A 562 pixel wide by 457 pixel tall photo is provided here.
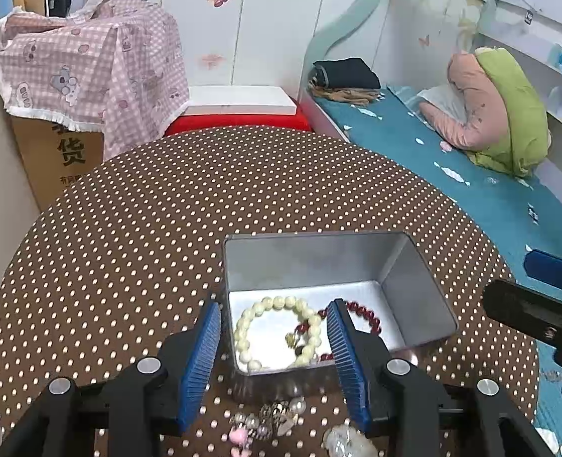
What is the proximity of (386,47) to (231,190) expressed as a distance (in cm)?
170.5

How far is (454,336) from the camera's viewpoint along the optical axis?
9.71 inches

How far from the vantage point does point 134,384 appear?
0.065 m

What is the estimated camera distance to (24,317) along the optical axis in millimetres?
192

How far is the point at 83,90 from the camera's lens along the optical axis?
26.57 inches

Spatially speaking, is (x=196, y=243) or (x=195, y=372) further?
(x=196, y=243)

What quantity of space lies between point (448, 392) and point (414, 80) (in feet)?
6.818

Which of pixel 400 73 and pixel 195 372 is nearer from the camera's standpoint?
pixel 195 372

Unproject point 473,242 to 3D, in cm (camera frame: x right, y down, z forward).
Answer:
(25.3, 1.8, 35.0)

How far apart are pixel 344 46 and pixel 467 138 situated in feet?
2.713

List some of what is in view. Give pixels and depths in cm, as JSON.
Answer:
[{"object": "tin", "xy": [419, 290], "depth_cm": 21.8}]

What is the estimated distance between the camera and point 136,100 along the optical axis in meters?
0.834

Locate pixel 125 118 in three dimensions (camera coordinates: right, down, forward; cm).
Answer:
(-44.3, -31.7, 77.1)

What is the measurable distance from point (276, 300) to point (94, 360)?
15.2 cm

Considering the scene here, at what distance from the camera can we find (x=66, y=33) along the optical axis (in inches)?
22.87

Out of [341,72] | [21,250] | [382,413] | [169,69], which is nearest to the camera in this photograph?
[382,413]

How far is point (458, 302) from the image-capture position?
277mm

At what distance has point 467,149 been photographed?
126.6 centimetres
